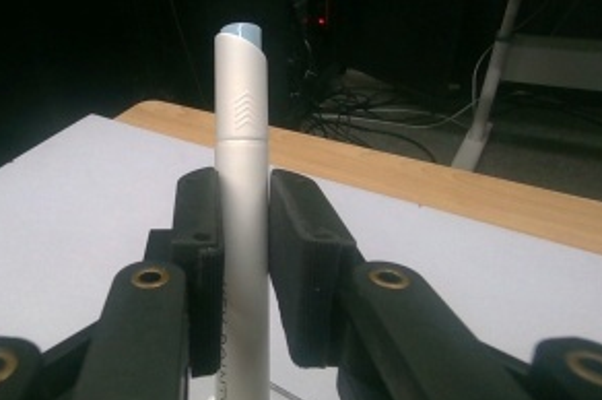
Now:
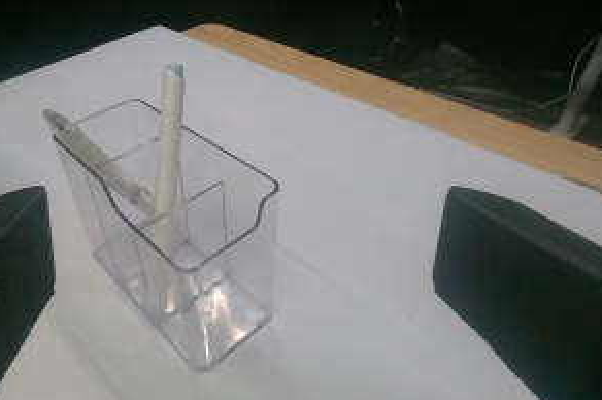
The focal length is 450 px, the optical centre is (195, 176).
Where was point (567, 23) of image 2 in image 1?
[459, 42]
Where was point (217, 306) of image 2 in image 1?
out of view
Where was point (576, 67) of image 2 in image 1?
[473, 79]
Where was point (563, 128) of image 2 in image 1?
[477, 138]
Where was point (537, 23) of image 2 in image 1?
[432, 44]
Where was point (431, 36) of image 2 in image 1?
[338, 64]
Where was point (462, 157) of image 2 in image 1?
[515, 254]
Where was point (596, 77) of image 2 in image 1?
[495, 89]
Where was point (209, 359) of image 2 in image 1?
out of view
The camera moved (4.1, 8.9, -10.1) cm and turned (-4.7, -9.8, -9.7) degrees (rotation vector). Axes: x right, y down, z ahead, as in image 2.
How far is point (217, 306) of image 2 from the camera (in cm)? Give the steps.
Same point in image 1: out of view, so can't triangulate
Depth by eye ≈ 21.9 cm
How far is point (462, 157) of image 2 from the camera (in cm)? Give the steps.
Same point in image 1: (515, 254)
Lens distortion: small
Corrected for the turn = (515, 254) rotated by (4.7, 9.8, 9.7) degrees = (622, 292)
Shift in x = 622 - 462 = 160 px
Pixels from centre = 622 - 195 = 427 px
Depth = (focal length × move right - pixels from centre × move ahead) / shift = (450 × 4.1 - 427 × (-10.1)) / 160 = (1845 - (-4312.7)) / 160 = 6157.7 / 160 = 38.5 cm
